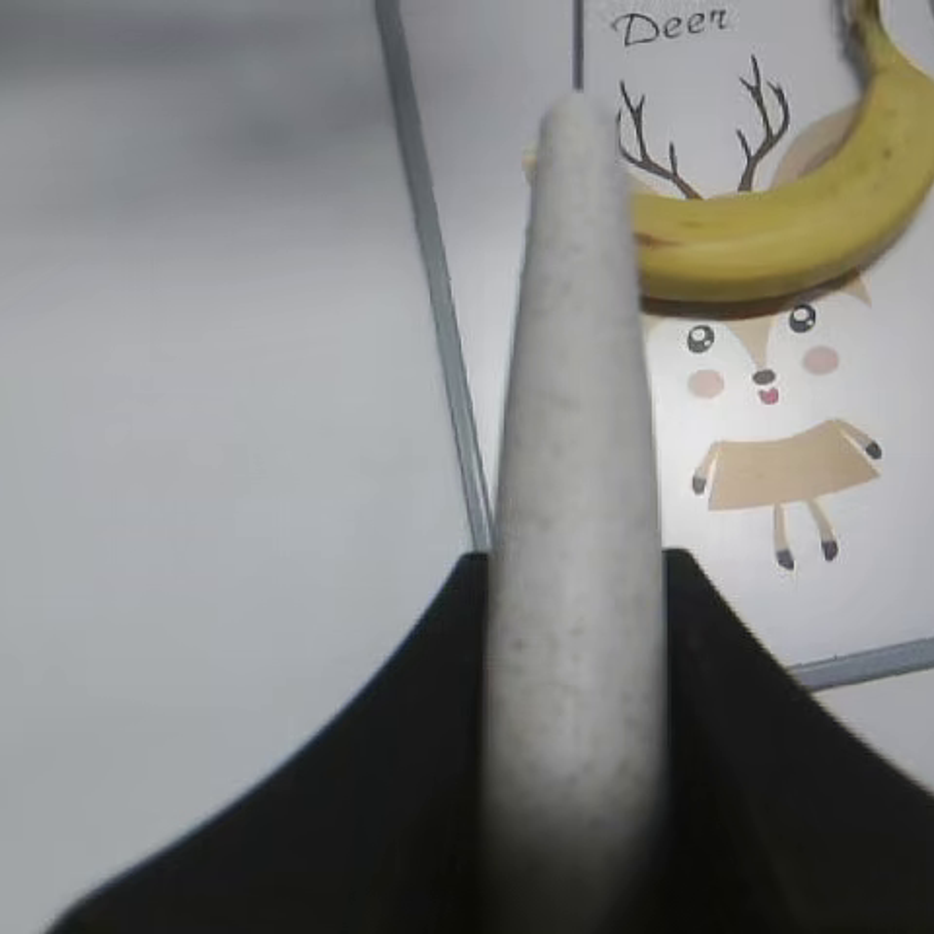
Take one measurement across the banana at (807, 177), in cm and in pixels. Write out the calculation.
Real span ~ 12.5 cm
Edge pixels: (674, 298), (923, 72)
Apparent span = sqrt((923 - 674)**2 + (298 - 72)**2) = 336 px
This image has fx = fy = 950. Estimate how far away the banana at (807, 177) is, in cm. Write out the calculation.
Distance from the camera = focal length * real span / apparent span = 950 * 12.5 / 336 = 35.3 cm
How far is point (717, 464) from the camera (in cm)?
34.0
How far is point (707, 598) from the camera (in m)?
0.102
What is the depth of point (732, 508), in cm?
33.6
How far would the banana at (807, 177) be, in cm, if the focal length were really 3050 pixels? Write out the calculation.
Distance from the camera = focal length * real span / apparent span = 3050 * 12.5 / 336 = 113.5 cm
